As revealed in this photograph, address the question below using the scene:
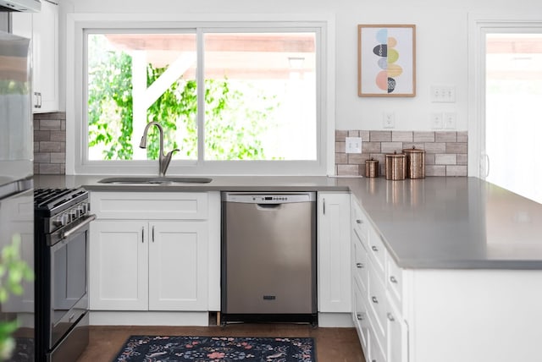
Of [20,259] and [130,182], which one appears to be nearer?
[20,259]

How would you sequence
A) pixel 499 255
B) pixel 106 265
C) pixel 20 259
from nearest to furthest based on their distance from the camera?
pixel 499 255 < pixel 20 259 < pixel 106 265

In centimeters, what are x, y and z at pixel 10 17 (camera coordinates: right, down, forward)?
(-139, -88, 379)

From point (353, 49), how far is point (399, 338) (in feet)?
9.21

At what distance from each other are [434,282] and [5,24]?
276 cm

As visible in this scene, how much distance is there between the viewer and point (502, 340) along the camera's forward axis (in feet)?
6.42

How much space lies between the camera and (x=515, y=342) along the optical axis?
1.96 meters

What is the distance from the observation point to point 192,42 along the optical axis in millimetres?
4723

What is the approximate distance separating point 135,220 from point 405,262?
243cm

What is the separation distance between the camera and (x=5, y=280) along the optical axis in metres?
2.22

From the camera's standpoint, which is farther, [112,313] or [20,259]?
[112,313]

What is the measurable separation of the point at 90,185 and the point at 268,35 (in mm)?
1536

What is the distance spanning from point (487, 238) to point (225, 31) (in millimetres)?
2839

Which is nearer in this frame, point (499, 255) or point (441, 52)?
point (499, 255)

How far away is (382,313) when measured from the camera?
2.63 meters

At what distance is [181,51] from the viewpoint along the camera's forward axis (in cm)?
473

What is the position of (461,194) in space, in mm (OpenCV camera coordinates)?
(1003, 69, 3746)

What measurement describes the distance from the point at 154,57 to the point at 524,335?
3.39 metres

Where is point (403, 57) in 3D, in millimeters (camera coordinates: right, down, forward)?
(857, -797, 4594)

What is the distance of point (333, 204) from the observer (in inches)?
162

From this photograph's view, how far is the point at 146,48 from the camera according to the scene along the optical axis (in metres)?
4.73

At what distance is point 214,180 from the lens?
14.6 ft

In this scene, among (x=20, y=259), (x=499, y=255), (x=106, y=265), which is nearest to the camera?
(x=499, y=255)
